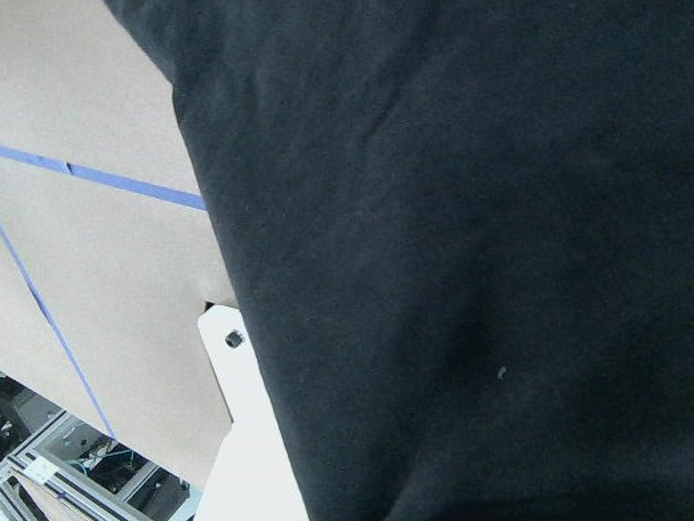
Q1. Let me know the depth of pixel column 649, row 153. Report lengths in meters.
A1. 0.206

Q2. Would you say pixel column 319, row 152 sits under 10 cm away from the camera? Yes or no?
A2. No.

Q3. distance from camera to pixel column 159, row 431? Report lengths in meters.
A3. 0.632

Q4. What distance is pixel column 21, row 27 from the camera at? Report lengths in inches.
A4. 14.1

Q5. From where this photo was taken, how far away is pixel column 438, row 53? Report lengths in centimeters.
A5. 21.7

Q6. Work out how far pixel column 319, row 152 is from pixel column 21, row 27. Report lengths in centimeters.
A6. 22.6

